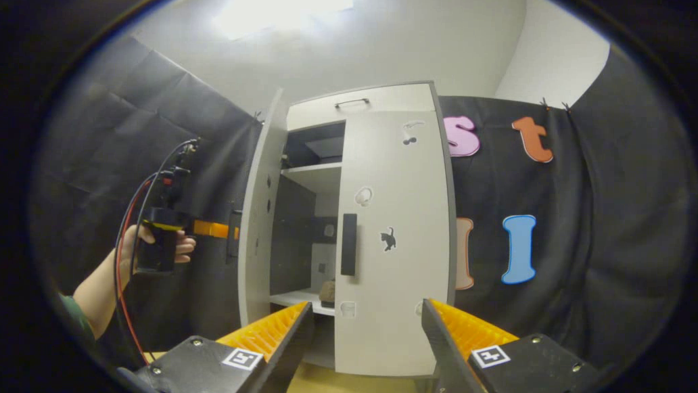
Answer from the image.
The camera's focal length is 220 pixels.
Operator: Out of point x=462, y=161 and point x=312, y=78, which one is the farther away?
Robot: point x=312, y=78
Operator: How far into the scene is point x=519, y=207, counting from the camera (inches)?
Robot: 28.4
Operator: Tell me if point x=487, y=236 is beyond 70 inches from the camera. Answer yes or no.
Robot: no
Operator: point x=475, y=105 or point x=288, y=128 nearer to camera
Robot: point x=288, y=128
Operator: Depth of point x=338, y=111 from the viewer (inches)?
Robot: 28.0
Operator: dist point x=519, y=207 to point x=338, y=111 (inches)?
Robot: 33.7
